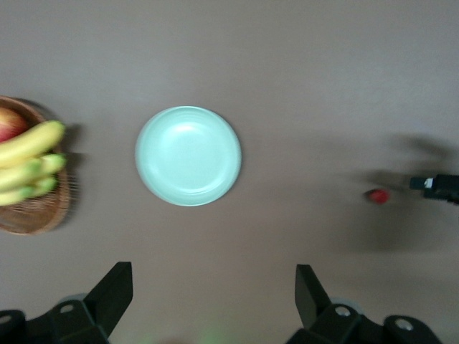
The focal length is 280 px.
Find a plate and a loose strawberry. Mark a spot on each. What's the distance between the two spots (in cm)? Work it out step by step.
Plate: pixel (188, 155), depth ≈ 55.9 cm
Loose strawberry: pixel (378, 196), depth ≈ 57.4 cm
Gap in the image plane ≈ 40.0 cm
Depth gap = 57.4 - 55.9 = 1.5 cm
Straight-line distance = √(gap in the image plane² + depth gap²) = √(40.0² + 1.5²) = 40.0 cm
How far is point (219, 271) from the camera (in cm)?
62.7
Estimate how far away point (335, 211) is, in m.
0.59
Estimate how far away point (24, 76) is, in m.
0.53
